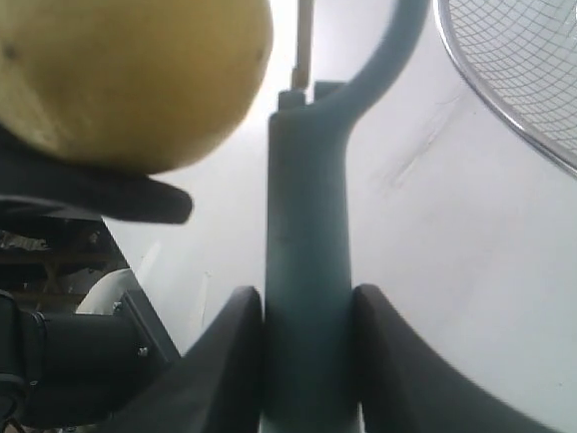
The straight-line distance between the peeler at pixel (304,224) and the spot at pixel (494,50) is 9 in.
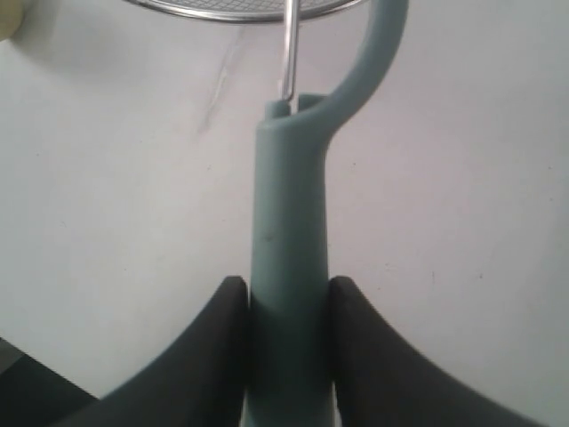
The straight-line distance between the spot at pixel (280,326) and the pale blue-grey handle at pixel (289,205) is 1 in.
